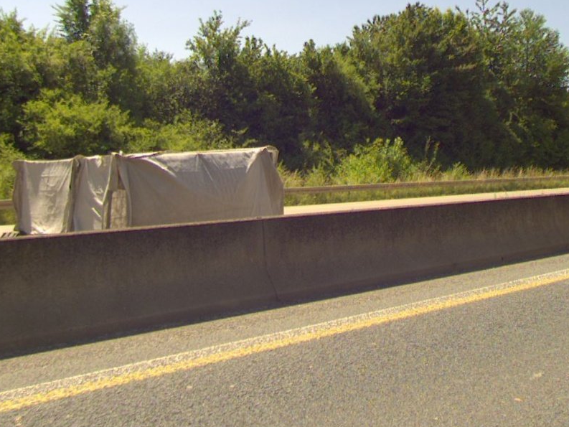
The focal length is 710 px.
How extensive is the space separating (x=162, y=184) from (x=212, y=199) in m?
0.94

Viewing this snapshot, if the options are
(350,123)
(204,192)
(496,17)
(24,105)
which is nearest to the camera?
(204,192)

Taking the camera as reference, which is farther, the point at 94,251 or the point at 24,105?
the point at 24,105

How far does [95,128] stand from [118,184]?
21.4 m

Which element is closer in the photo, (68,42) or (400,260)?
(400,260)

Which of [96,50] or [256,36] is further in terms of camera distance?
[256,36]

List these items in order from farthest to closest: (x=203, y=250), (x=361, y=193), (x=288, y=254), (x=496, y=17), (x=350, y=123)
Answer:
(x=496, y=17) → (x=350, y=123) → (x=361, y=193) → (x=288, y=254) → (x=203, y=250)

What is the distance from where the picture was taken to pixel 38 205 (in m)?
18.7

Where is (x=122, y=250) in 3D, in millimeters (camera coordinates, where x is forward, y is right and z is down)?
(6270, -1422, 313)

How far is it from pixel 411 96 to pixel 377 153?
30.2 feet

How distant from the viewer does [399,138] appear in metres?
41.5

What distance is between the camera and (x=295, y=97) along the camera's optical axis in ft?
136

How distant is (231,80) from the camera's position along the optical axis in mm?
39036

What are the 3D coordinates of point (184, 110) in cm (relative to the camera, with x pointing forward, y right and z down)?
(3566, -505, -501)

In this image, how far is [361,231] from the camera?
8.30 meters

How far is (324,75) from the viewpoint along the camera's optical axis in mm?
44055

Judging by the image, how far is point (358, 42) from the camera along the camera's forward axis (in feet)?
165

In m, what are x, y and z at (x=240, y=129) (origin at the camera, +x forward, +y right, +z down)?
(36.36, -2.24, -4.16)

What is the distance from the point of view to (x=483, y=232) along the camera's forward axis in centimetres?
993

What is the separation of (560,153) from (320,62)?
77.1ft

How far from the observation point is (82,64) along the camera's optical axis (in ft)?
117

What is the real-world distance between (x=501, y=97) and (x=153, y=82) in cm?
3088

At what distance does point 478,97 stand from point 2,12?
35868 mm
